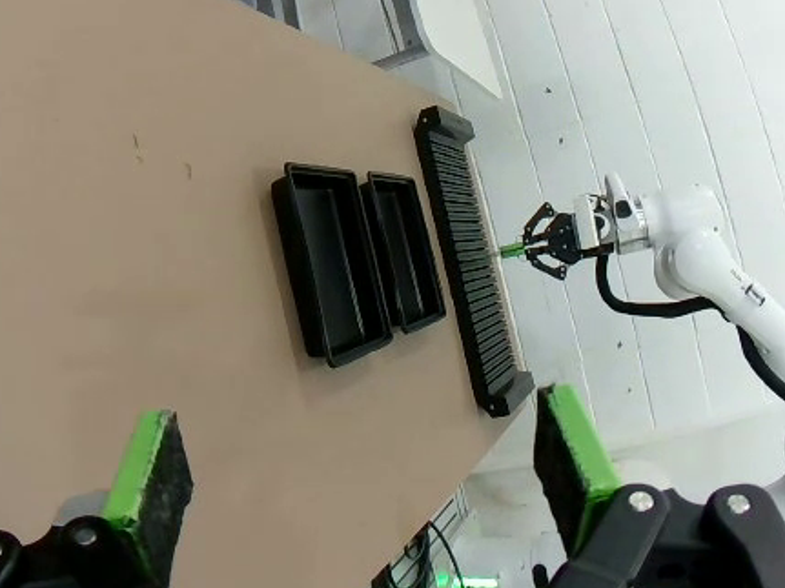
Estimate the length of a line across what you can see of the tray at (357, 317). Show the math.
Actual span: about 18.7 cm
Opposite edges: (309, 167), (353, 358)
Apparent span = sqrt((353 - 309)^2 + (358 - 167)^2) = 196 px
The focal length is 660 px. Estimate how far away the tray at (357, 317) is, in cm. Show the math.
Distance = focal length * actual span / apparent span = 660 * 18.7 / 196 = 63.0 cm
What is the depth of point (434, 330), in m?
0.861
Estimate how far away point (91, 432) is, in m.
0.353
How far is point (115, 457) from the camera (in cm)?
36.1
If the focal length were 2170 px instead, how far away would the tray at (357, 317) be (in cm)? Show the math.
Distance = focal length * actual span / apparent span = 2170 * 18.7 / 196 = 207.0 cm
